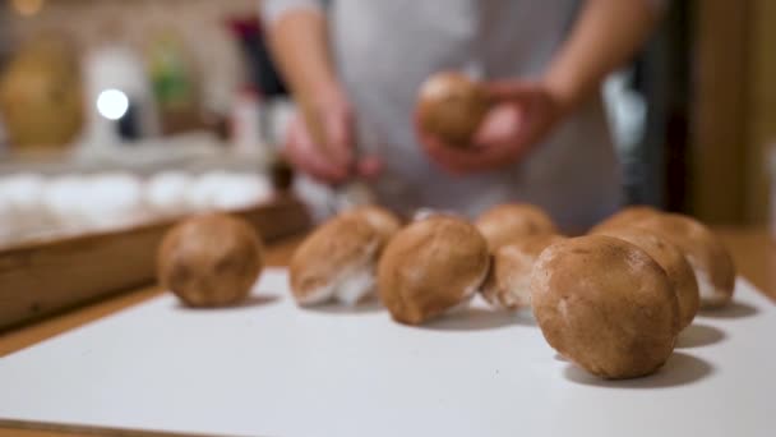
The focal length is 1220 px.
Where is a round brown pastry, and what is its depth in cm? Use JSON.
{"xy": [605, 306], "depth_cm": 46.6}
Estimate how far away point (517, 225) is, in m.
0.58
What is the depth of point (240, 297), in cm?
58.5
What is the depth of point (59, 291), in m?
0.58
